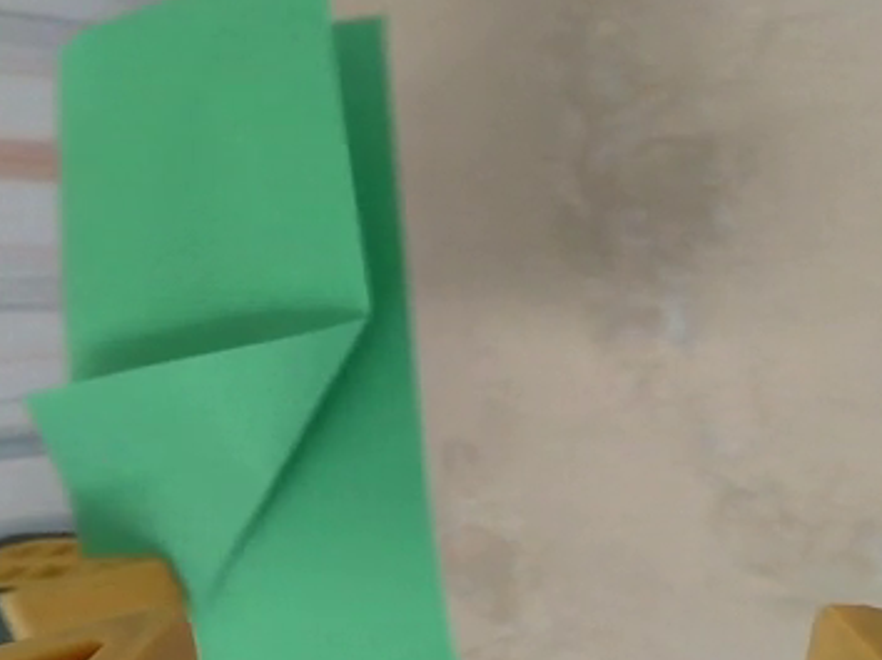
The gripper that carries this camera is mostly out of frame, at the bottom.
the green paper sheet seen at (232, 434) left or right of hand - left
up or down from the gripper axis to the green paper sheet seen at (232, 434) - down
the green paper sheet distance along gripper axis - 12.9 cm
